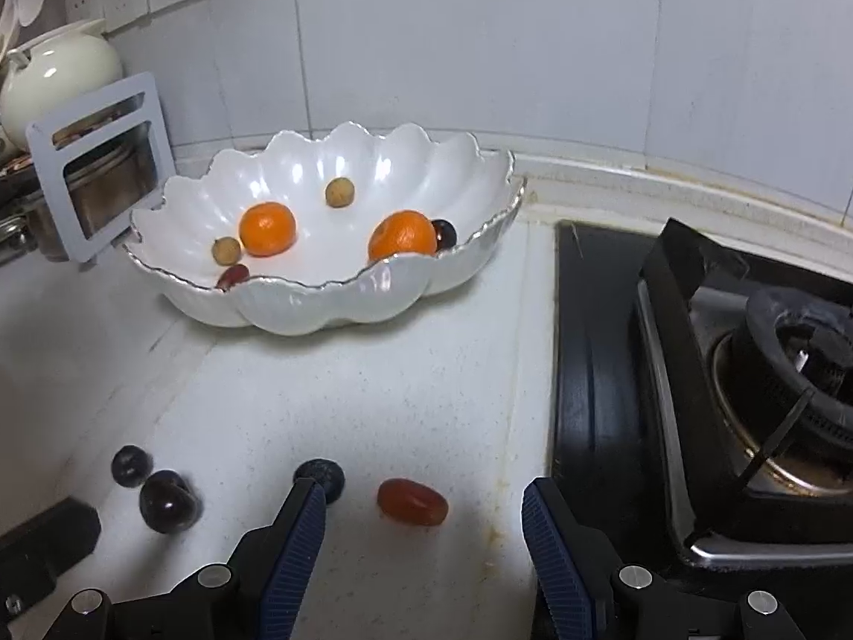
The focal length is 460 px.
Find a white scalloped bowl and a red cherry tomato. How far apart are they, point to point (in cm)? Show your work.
White scalloped bowl: pixel (298, 306), depth ~ 21.2 cm
Red cherry tomato: pixel (412, 501), depth ~ 17.8 cm
Offset in the image plane ~ 9.9 cm
Depth offset = 21.2 - 17.8 = 3.4 cm
Total distance = sqrt(offset in the image plane**2 + depth offset**2) = sqrt(9.9**2 + 3.4**2) = 10.5 cm
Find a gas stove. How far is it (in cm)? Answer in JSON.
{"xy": [789, 388], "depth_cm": 16.1}
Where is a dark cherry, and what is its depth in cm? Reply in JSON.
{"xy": [169, 499], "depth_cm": 16.8}
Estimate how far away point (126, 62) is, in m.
0.391
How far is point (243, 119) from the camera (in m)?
0.436
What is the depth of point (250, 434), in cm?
22.1
